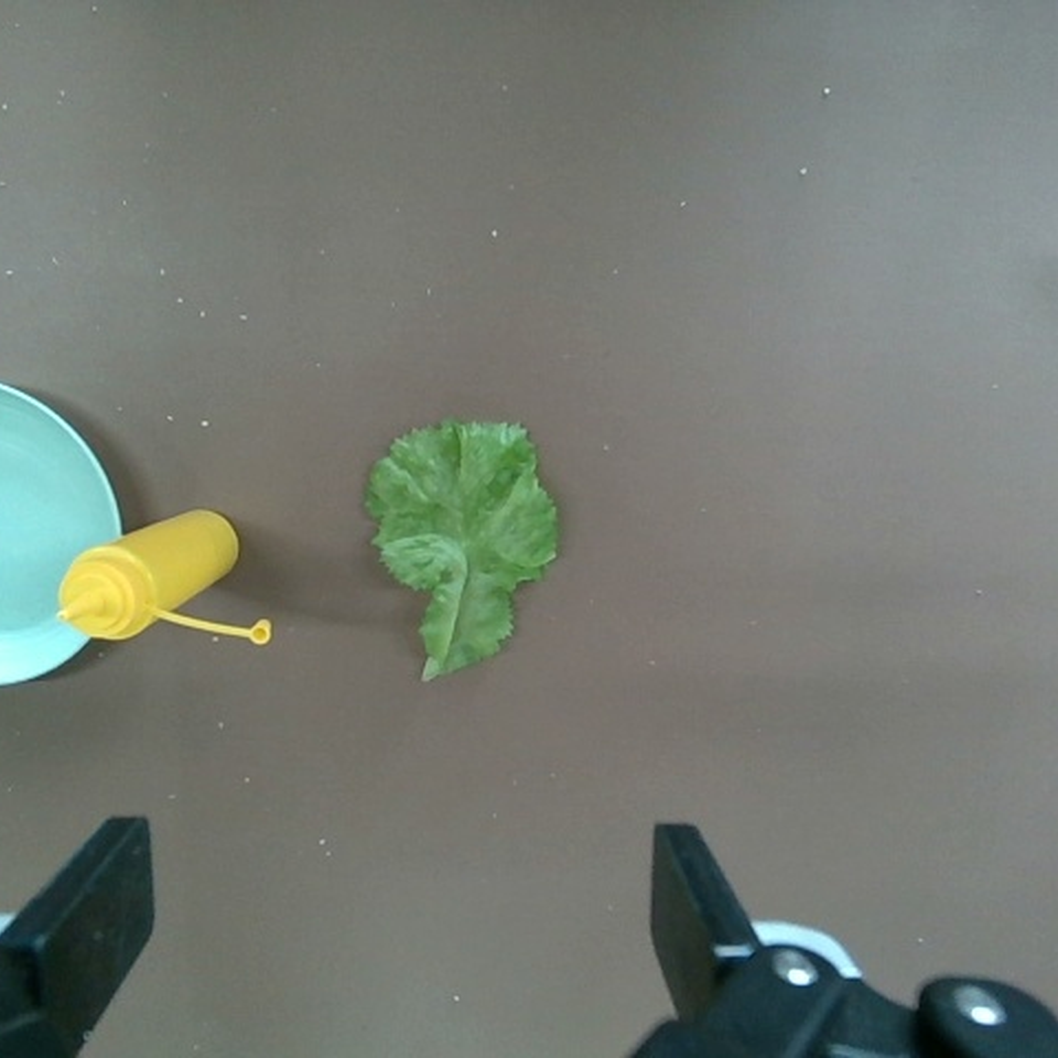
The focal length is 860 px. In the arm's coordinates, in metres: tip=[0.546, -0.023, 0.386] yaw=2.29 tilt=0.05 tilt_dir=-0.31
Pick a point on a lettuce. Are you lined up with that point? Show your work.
Lettuce: pixel (463, 512)
Spot straight below the gripper: (471, 541)
Error right in the image ≈ -0.005 m
Error up in the image ≈ 0.017 m
Image right, in the arm's axes = (cos(yaw), sin(yaw)) = (cos(2.29), sin(2.29)) = (-0.659, 0.752)
Image up, in the arm's axes = (-sin(yaw), cos(yaw)) = (-0.752, -0.659)
Move = error right × image right + error up × image up = -0.005 × (-0.659, 0.752) + 0.017 × (-0.752, -0.659) = (-0.009, -0.015) m
New position = tip + move = (0.546, -0.023) + (-0.009, -0.015) = (0.537, -0.038) m
Length of the move = √((-0.009)² + (-0.015)²) = 0.017 m
Lined up (within 0.02 m)? 0.017 < 0.02, so yes
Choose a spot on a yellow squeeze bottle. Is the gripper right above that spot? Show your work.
Yellow squeeze bottle: pixel (124, 585)
Spot straight below the gripper: (471, 541)
Error right in the image ≈ -0.162 m
Error up in the image ≈ 0.002 m
Image right, in the arm's axes = (cos(yaw), sin(yaw)) = (cos(2.29), sin(2.29)) = (-0.659, 0.752)
Image up, in the arm's axes = (-sin(yaw), cos(yaw)) = (-0.752, -0.659)
Move = error right × image right + error up × image up = -0.162 × (-0.659, 0.752) + 0.002 × (-0.752, -0.659) = (0.105, -0.123) m
New position = tip + move = (0.546, -0.023) + (0.105, -0.123) = (0.651, -0.146) m
Length of the move = √(0.105² + (-0.123)²) = 0.162 m
Lined up (within 0.02 m)? 0.162 ≥ 0.02, so no
